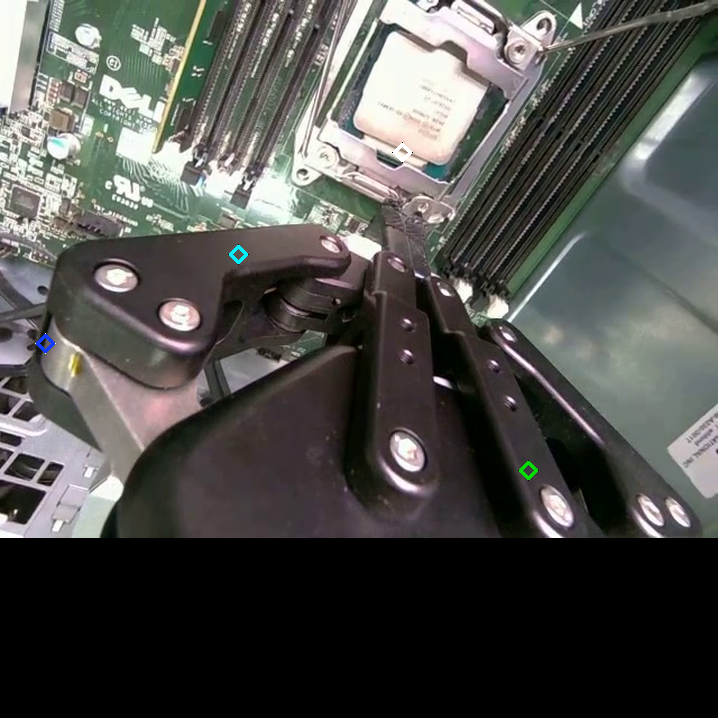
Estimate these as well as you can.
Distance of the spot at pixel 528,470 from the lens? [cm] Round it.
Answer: 7 cm.
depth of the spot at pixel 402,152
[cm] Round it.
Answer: 18 cm.
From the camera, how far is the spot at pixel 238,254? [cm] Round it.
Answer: 9 cm.
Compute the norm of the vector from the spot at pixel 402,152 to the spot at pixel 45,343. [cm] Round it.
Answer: 14 cm.
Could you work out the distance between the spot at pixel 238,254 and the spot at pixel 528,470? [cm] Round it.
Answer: 7 cm.
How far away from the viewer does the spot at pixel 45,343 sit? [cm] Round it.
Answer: 7 cm.
